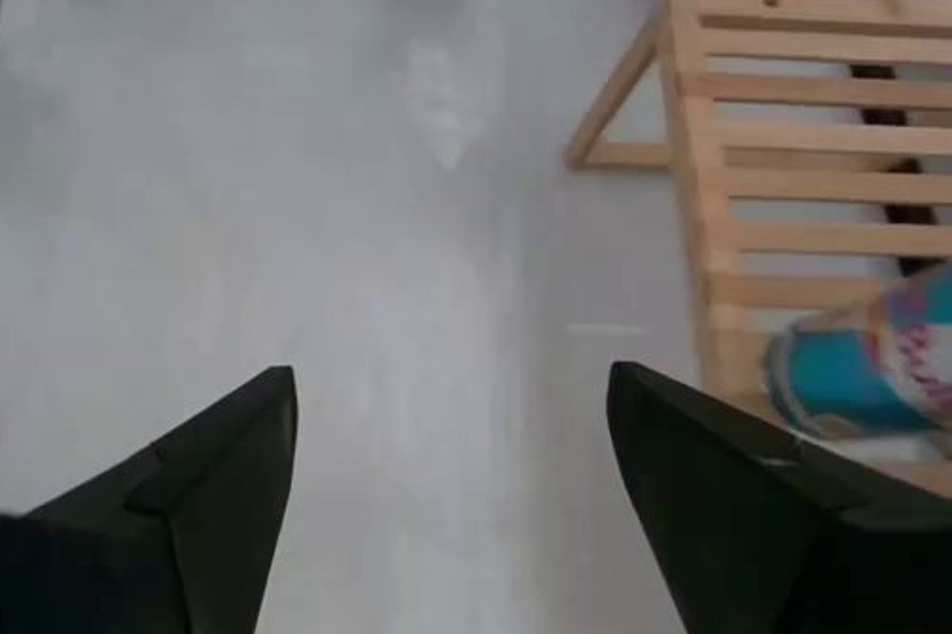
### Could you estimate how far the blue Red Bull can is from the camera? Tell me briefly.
Approximately 7.8 in.

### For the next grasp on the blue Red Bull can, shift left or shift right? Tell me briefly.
Should be right.

